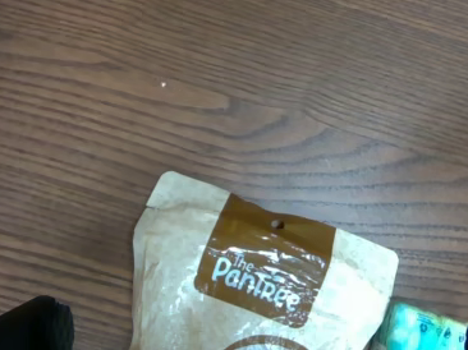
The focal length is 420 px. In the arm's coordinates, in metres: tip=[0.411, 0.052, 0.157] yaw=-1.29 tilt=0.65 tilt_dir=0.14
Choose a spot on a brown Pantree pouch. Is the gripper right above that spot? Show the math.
Brown Pantree pouch: at (262, 288)
Spot straight below the gripper: (238, 280)
Error right in the image ≈ 0.014 m
Error up in the image ≈ -0.004 m
Image right, in the arm's axes = (cos(yaw), sin(yaw)) = (cos(-1.29), sin(-1.29)) = (0.277, -0.961)
Image up, in the arm's axes = (-sin(yaw), cos(yaw)) = (0.961, 0.277)
Move = error right · image right + error up · image up = 0.014 · (0.277, -0.961) + (-0.004) · (0.961, 0.277) = (0.000, -0.015) m
Goal = tip + move = (0.411, 0.052) + (0.000, -0.015) = (0.411, 0.037) m
Length of the move = √(0.000² + (-0.015)²) = 0.015 m
Lined up (within 0.02 m)? 0.015 < 0.02, so yes
